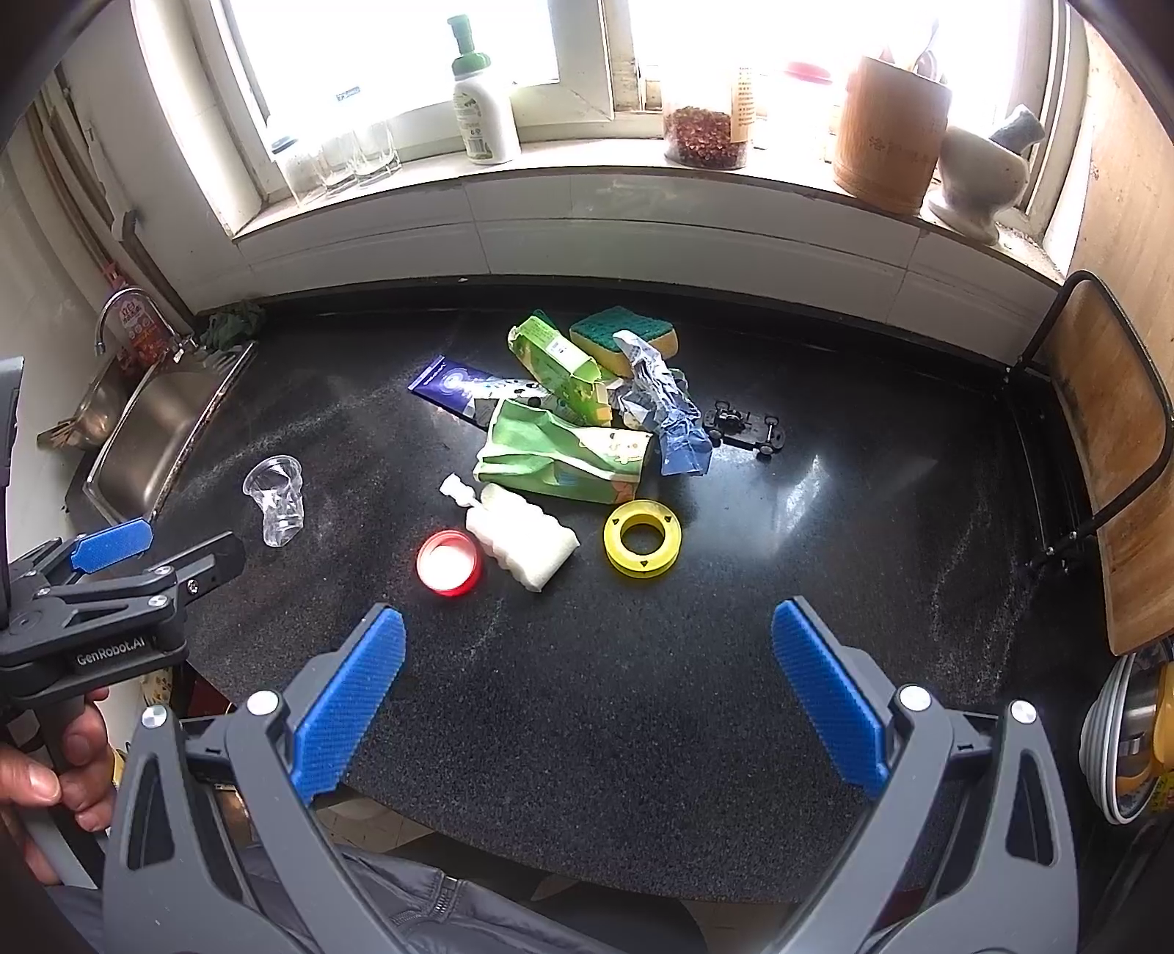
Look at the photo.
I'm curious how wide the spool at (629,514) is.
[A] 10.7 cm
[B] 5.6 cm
[B] 5.6 cm
